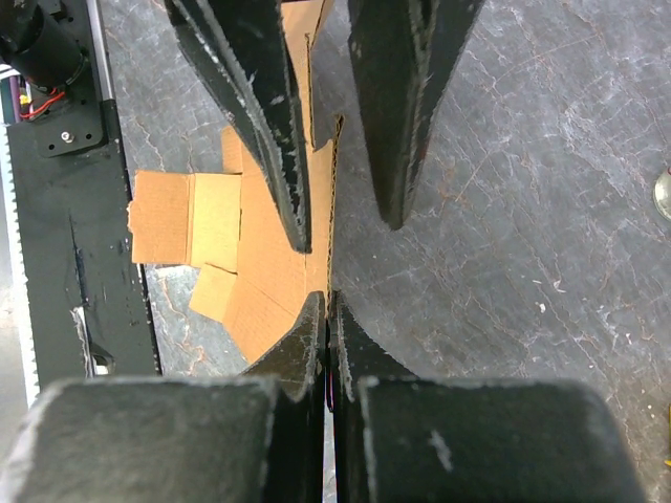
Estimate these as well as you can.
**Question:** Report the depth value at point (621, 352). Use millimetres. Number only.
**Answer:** 353

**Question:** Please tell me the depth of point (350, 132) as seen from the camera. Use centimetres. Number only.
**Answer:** 40.4

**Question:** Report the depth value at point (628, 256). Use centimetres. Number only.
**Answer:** 36.5

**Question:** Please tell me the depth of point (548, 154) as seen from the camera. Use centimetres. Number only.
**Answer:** 38.6

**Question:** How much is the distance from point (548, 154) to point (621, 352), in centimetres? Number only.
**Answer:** 18.9

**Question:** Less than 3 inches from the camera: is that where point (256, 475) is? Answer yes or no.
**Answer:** Yes

